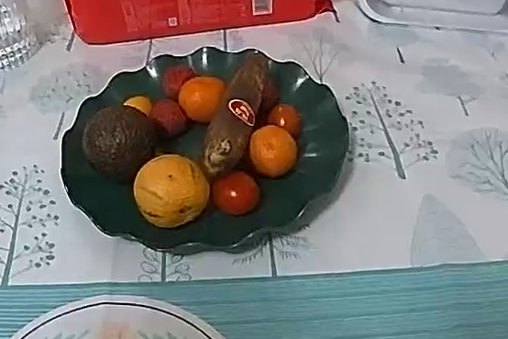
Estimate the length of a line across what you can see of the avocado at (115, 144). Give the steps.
Real span ≈ 5.8 cm
Endpoints: (95, 168), (143, 112)
Span in pixels = √((143 - 95)² + (168 - 112)²) = 74 px
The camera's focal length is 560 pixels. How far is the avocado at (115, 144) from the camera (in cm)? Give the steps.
Distance = focal length · real span / span in pixels = 560 · 5.8 / 74 = 43.9 cm
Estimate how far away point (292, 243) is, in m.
0.42
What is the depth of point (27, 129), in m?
0.51
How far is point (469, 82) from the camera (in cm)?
54.1
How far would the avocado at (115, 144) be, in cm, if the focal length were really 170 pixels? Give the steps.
Distance = focal length · real span / span in pixels = 170 · 5.8 / 74 = 13.3 cm
